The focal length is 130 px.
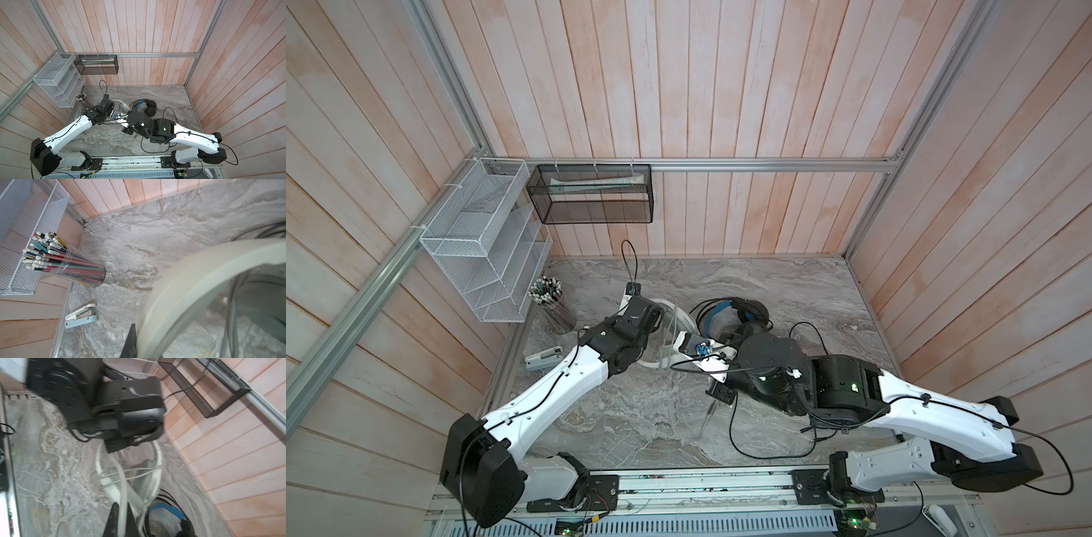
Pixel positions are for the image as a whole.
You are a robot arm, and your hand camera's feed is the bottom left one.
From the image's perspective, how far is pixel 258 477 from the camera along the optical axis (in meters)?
0.607

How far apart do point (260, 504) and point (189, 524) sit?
0.327 metres

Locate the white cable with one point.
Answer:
[123, 492]

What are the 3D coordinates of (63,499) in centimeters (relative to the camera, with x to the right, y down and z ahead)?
(-24.6, 15.0, 37.5)

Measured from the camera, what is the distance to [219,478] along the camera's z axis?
2.310ft

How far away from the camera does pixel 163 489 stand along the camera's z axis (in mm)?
588

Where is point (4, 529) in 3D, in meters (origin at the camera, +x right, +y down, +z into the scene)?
(-0.340, 0.193, 0.281)

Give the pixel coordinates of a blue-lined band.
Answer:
(167,507)

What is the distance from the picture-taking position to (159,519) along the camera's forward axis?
20.59 inches

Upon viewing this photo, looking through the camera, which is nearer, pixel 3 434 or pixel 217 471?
pixel 3 434

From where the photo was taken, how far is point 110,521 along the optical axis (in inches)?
2.88

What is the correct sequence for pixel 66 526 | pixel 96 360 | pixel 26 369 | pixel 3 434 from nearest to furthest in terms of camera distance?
pixel 26 369
pixel 96 360
pixel 3 434
pixel 66 526

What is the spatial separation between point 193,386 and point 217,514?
0.573 metres

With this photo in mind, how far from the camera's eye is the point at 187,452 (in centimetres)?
77.3

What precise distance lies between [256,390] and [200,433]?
0.817 ft

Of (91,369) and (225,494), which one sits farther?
(225,494)

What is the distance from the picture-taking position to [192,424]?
28.36 inches

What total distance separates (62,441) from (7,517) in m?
0.249

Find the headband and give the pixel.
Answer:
(156,474)

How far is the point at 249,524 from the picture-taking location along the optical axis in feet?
2.201
